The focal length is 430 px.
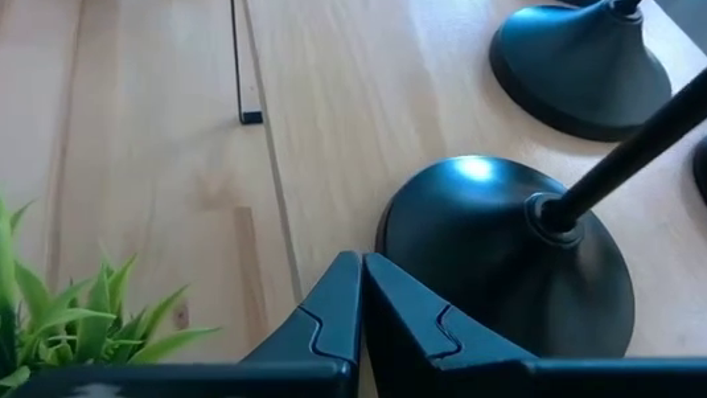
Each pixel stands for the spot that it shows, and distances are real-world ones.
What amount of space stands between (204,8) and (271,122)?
1.015ft

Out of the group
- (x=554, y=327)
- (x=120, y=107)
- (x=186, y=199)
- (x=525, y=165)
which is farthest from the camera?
(x=120, y=107)

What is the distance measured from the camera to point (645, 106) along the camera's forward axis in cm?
15.7

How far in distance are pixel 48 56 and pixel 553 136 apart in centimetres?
36.6

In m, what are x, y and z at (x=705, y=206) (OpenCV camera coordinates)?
(0.116, 0.003, 0.149)

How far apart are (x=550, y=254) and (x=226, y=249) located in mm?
201

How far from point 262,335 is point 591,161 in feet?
0.606

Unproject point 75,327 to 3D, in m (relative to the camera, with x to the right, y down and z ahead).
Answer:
(-0.078, 0.036, 0.116)

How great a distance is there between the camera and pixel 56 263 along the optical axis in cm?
24.1

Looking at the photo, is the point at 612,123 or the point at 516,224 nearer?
the point at 516,224

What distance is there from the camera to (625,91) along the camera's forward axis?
0.509ft

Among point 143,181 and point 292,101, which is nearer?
point 292,101

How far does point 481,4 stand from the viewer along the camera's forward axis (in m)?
0.192

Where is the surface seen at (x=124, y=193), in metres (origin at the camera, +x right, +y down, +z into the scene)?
(-0.150, -0.004, 0.273)

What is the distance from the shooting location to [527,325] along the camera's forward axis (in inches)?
4.35

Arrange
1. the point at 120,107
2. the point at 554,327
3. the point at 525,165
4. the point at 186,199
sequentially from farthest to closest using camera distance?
the point at 120,107 > the point at 186,199 > the point at 525,165 > the point at 554,327

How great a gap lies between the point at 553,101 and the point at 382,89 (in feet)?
0.194

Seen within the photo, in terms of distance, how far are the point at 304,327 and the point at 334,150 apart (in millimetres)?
76

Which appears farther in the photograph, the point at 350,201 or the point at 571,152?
the point at 571,152

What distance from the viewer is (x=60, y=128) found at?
0.291m

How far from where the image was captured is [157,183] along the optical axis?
28.2cm

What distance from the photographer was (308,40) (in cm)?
16.0

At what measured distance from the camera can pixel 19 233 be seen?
247 millimetres
